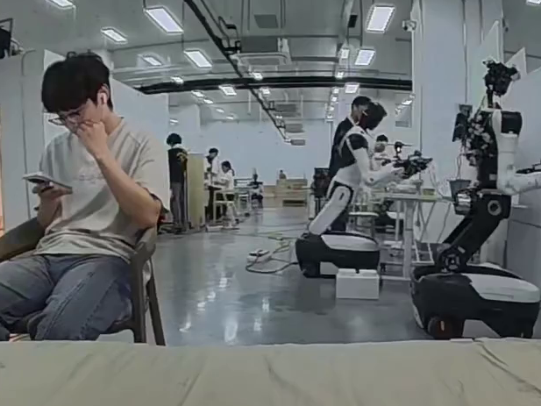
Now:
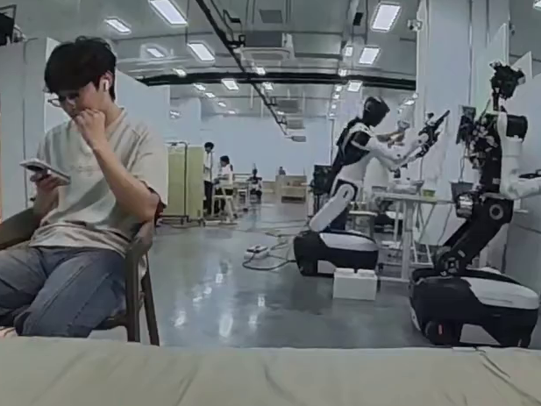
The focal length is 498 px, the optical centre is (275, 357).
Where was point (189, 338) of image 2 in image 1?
[195, 341]
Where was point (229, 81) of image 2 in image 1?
[227, 87]
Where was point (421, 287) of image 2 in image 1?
[422, 284]
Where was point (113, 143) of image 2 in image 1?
[114, 151]
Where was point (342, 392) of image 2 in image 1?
[342, 383]
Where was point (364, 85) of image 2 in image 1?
[361, 87]
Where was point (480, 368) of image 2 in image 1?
[477, 357]
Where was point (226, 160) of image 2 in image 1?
[228, 165]
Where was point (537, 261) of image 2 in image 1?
[537, 256]
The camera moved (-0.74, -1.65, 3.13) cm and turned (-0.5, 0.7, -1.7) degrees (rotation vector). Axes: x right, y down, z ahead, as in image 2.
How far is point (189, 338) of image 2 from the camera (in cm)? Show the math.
Match in image 1: (195, 341)
Lens distortion: small
Corrected for the turn = (195, 341) rotated by (0.5, -0.7, 1.7) degrees = (189, 334)
Disparity in y = 334 − 338 = -4 px, too small to triangulate
Depth ≈ 268.8 cm
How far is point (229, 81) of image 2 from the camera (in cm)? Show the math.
Match in image 1: (227, 87)
Lens distortion: too large to triangulate
Depth ≈ 675.6 cm
